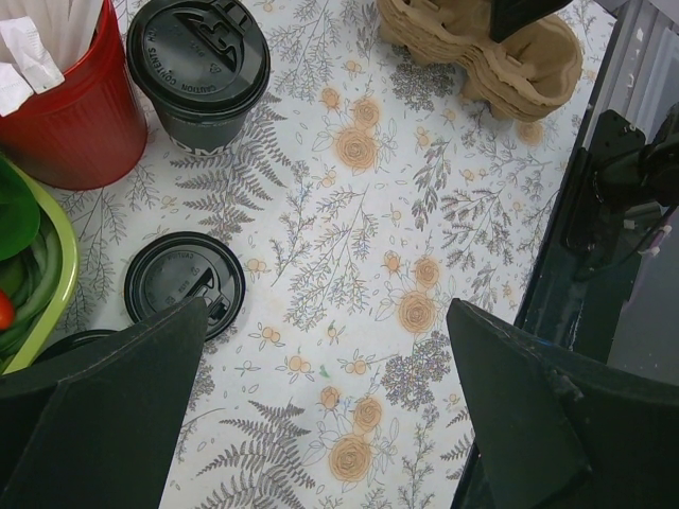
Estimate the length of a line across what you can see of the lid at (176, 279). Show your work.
Actual size ≈ 9.1 cm
Edges: (130, 268), (243, 296)
Apparent size = √((243 - 130)² + (296 - 268)²) = 116 px
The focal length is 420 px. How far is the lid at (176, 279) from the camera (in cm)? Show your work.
Distance from the camera = focal length · actual size / apparent size = 420 · 9.1 / 116 = 32.9 cm
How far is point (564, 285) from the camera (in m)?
0.47
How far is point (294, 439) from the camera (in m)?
0.36
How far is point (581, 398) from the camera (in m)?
0.07
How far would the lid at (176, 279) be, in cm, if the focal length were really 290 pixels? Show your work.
Distance from the camera = focal length · actual size / apparent size = 290 · 9.1 / 116 = 22.8 cm
